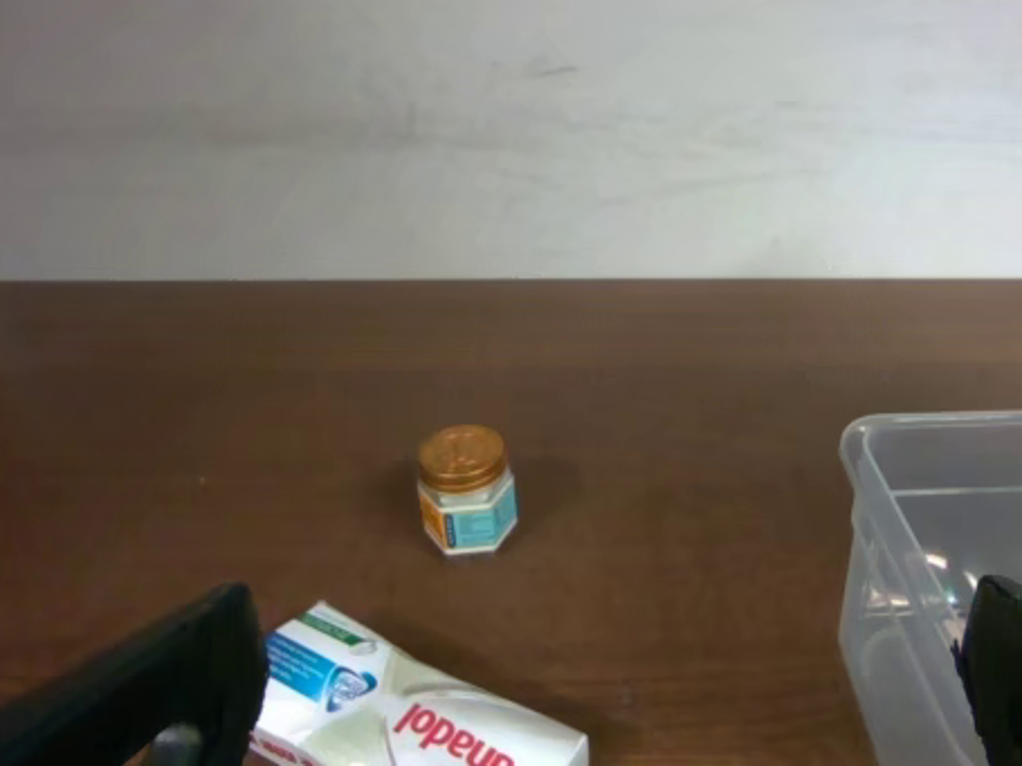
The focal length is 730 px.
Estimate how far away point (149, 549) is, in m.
0.349
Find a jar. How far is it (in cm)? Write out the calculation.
Pixel: (466, 477)
Edges: (467, 425), (467, 553)
Span in pixels = 553 − 425 = 128 px
True span ≈ 5.9 cm
Depth = focal length × true span ÷ span in pixels = 730 × 5.9 ÷ 128 = 33.6 cm
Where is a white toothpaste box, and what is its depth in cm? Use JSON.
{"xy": [365, 708], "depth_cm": 23.8}
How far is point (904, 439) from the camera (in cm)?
27.1
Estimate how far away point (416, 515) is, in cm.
36.9
